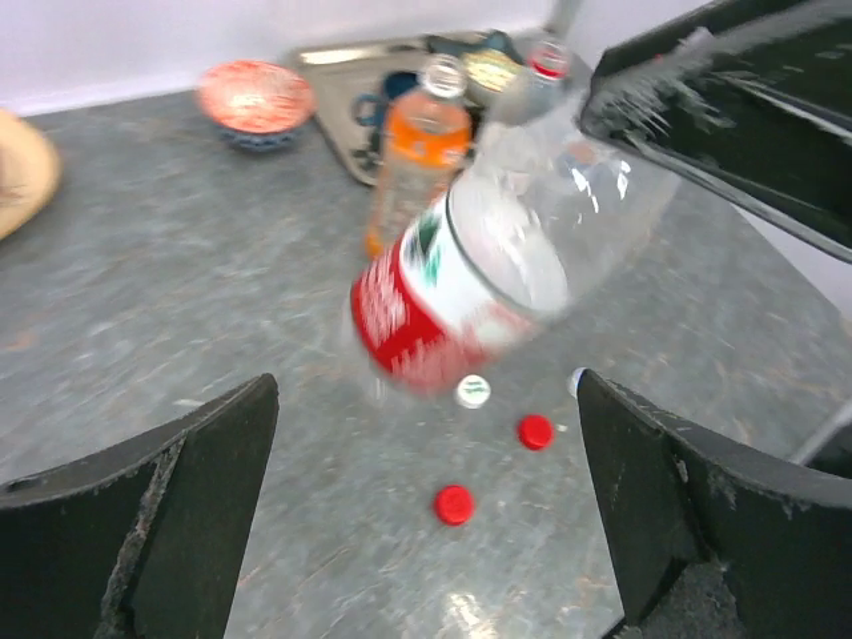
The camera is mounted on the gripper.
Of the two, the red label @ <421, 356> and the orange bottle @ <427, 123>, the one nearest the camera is the red label.
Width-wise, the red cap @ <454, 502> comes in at 1.2 inches.
